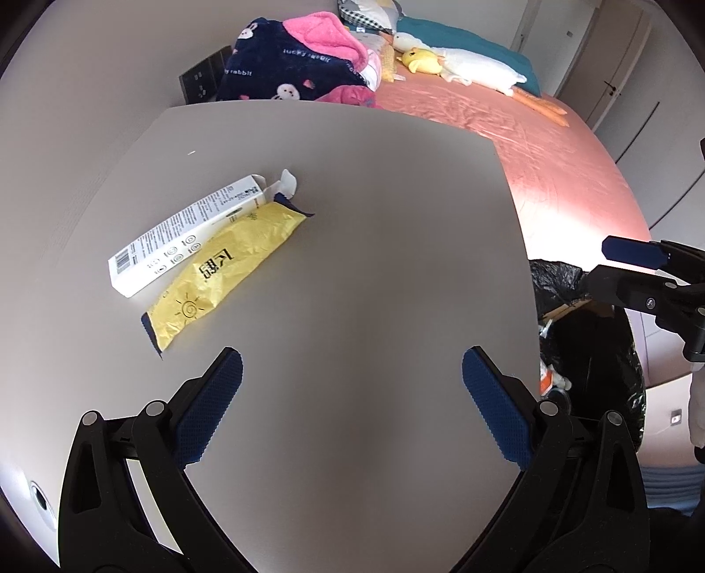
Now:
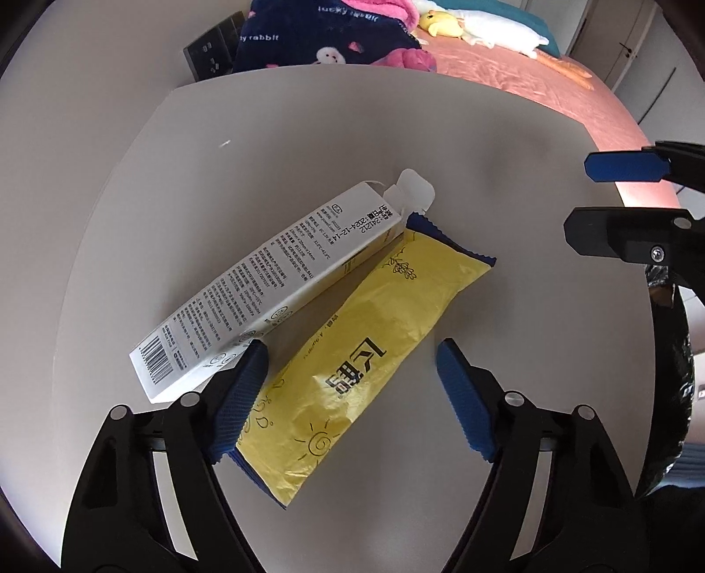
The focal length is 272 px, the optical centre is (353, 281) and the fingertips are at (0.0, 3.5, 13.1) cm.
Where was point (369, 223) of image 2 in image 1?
[244, 195]
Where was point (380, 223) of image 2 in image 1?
[250, 195]
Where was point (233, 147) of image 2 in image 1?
[203, 157]
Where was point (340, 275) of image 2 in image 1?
[227, 223]
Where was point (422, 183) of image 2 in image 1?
[290, 177]
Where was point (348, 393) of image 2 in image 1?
[210, 278]
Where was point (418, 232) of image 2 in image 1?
[275, 201]
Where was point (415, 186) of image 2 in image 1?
[287, 179]
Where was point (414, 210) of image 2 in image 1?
[280, 191]
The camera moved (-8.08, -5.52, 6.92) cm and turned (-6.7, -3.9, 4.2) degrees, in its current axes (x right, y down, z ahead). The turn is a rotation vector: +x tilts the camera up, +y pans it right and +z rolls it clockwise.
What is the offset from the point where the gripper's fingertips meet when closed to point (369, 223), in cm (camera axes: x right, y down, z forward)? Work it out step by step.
Match in image 1: (244, 195)
Lens distortion: too large to triangulate
Estimated depth ≈ 11.1 cm
Right of the camera = (x − centre x) × depth / focal length = (369 − 353) × 11.1 / 272 = 0.7 cm
Down from the camera = (y − centre y) × depth / focal length = (223 − 281) × 11.1 / 272 = -2.4 cm
Offset = (right, down, depth) − fingertips = (0.7, -2.4, 11.1) − (0.0, 3.5, 13.1) = (0.7, -5.9, -2.0) cm
Is that point where the fingertips would close? no
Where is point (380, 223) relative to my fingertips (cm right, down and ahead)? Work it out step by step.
Match in image 1: (250, 195)
Lens distortion: too large to triangulate
Estimated depth ≈ 11.1 cm
Right of the camera = (x − centre x) × depth / focal length = (380 − 353) × 11.1 / 272 = 1.1 cm
Down from the camera = (y − centre y) × depth / focal length = (223 − 281) × 11.1 / 272 = -2.4 cm
Offset = (right, down, depth) − fingertips = (1.1, -2.4, 11.1) − (0.0, 3.5, 13.1) = (1.1, -5.9, -2.0) cm
Is that point where the fingertips would close? no
